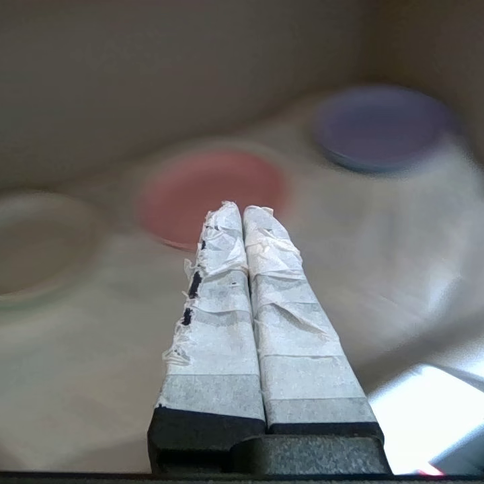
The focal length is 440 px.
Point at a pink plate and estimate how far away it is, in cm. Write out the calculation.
Pixel: (223, 173)
Edge pixels: (141, 223), (273, 165)
Size in pixels = √((273 - 141)² + (223 - 165)²) = 144 px
Real size ≈ 19.7 cm
Depth = focal length × real size / size in pixels = 440 × 19.7 / 144 = 60.2 cm
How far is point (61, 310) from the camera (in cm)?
46.8
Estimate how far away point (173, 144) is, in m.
0.738
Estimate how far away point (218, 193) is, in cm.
60.3
